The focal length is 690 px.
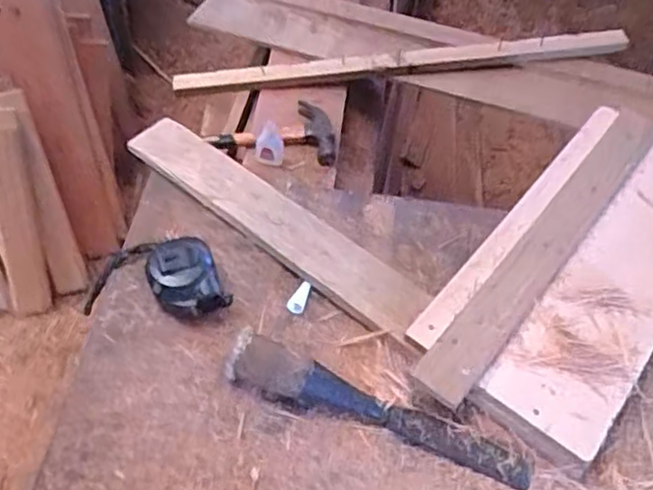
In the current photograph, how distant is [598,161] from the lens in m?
0.744

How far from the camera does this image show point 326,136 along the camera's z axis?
97.7cm

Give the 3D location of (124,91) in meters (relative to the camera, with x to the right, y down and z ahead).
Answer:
(-0.547, -0.414, 1.842)

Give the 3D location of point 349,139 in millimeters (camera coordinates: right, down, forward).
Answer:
(37, -170, 1102)

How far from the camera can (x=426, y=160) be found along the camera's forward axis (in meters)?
1.559

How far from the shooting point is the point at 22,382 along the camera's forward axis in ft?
5.056

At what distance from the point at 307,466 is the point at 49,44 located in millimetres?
1248

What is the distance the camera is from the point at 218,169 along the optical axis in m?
0.674

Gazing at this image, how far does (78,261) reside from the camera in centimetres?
167.4

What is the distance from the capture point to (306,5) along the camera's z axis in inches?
46.36

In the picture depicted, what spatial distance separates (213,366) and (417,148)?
1085 mm

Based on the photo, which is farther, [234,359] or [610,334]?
[610,334]

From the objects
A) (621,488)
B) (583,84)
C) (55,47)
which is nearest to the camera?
(621,488)

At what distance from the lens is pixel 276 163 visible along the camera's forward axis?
37.07 inches

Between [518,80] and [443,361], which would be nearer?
[443,361]

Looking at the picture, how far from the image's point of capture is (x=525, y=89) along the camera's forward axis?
42.61 inches

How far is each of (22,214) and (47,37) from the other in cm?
40.1

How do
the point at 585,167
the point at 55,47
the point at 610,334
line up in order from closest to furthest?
the point at 610,334
the point at 585,167
the point at 55,47

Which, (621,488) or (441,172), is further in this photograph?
(441,172)

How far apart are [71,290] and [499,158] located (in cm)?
108.5

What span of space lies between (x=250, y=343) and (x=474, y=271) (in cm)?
21.4

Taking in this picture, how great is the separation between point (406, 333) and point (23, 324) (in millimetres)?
1298

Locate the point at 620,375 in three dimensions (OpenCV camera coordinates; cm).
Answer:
(24.1, 10.7, 57.2)
